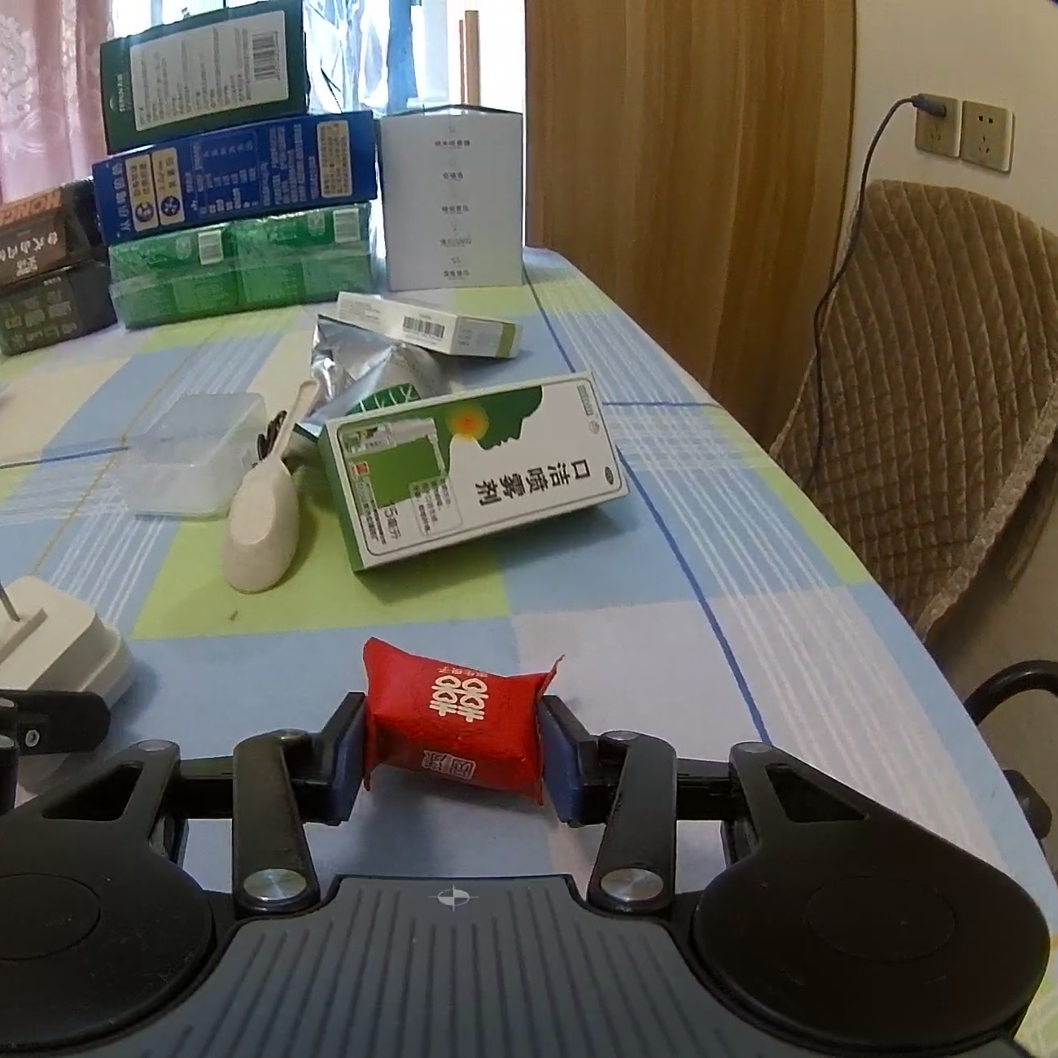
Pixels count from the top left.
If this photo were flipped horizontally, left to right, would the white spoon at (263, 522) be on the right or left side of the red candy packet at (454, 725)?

Right.

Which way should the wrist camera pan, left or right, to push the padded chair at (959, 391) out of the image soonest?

Left.

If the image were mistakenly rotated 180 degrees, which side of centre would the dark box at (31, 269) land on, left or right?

Right.

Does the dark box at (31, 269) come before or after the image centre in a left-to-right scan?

Before.

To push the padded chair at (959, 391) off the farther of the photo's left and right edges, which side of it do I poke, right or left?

Right.

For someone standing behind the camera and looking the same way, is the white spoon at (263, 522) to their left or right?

Left.

